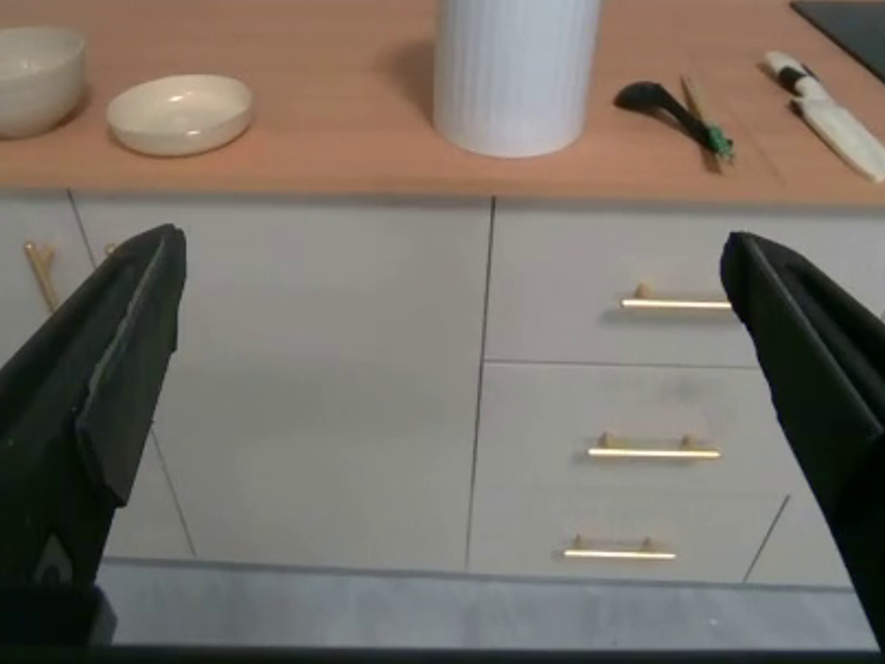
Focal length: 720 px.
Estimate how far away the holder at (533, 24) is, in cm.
57.9
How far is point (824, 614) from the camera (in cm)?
102.9
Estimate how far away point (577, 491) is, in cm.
86.8
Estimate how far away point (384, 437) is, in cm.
82.5
